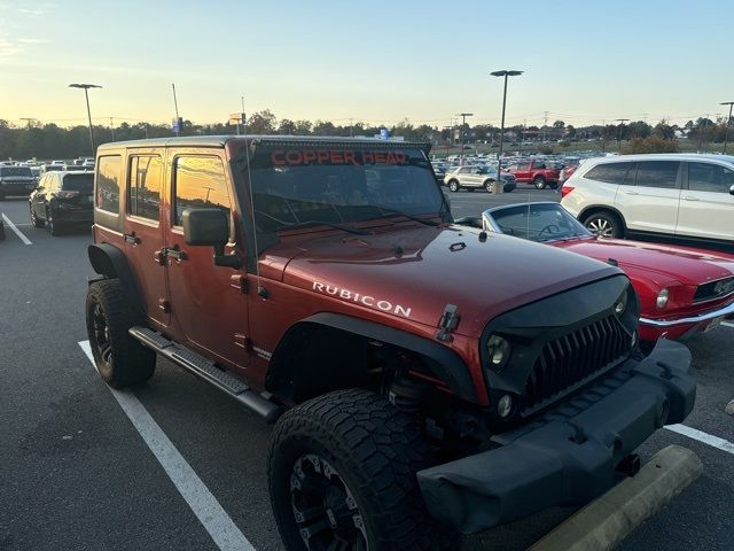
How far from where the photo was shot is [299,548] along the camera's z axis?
257cm

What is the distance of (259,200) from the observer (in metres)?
3.12

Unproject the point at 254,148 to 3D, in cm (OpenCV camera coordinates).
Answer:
(-64, -72, 316)

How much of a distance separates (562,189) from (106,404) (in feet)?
29.6

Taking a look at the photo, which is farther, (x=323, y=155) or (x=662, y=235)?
(x=662, y=235)

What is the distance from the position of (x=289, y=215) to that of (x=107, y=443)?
82.3 inches

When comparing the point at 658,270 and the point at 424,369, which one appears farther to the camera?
the point at 658,270

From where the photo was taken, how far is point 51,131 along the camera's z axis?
78.1 m

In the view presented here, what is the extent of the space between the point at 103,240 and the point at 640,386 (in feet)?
14.0

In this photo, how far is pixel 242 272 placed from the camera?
10.1 feet

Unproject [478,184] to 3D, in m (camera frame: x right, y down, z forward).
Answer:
(6.20, -5.05, 31.03)

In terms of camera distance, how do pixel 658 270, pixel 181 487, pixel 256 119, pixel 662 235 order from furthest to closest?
pixel 256 119, pixel 662 235, pixel 658 270, pixel 181 487

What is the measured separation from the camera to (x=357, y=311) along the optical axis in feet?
8.12

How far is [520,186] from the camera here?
35094 mm

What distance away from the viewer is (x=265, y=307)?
9.70 ft

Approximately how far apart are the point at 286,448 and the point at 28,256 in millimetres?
11057

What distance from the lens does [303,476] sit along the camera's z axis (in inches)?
97.6

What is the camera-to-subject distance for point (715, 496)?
3119mm

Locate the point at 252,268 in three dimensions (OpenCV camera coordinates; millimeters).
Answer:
(-616, -40, 3020)

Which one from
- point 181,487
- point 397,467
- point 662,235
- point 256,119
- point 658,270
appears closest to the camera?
point 397,467

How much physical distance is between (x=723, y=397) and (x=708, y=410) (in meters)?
0.31

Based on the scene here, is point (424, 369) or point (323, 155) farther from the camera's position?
point (323, 155)

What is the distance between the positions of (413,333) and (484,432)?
0.49 metres
